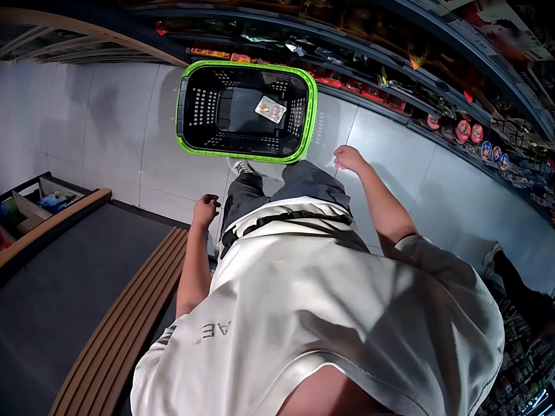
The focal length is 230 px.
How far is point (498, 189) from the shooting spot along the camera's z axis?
1.263 m

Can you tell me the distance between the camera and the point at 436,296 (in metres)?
0.175

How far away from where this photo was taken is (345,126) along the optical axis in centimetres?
120.0

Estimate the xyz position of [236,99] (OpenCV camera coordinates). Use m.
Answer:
(-0.213, -0.563, 1.108)

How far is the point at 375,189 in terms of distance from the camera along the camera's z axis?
486mm

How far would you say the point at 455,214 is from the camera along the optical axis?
1.354m

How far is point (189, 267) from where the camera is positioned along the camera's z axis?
44.3 cm

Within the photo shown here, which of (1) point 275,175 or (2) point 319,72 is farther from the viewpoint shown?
(1) point 275,175

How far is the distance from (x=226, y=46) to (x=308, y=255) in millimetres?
1052

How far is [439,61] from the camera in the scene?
0.390 meters

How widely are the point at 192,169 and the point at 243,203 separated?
2.706 ft

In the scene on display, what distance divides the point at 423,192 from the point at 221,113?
133.7cm

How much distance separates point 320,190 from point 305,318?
368 mm

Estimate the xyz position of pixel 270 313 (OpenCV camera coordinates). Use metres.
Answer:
(-0.007, 0.108, 0.223)

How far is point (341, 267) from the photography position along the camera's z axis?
252 mm

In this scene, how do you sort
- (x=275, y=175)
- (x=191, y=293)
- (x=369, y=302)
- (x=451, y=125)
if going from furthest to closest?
(x=275, y=175)
(x=451, y=125)
(x=191, y=293)
(x=369, y=302)

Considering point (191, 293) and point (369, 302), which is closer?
point (369, 302)

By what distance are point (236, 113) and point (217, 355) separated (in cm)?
116.2

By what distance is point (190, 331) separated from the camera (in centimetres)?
21.4

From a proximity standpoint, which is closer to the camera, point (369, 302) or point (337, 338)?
point (337, 338)

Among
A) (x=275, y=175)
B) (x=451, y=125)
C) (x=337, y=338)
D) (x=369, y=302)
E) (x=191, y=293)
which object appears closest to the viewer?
(x=337, y=338)

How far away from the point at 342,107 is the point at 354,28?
0.804 meters

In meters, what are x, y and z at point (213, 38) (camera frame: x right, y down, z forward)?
(-0.250, -0.650, 0.700)
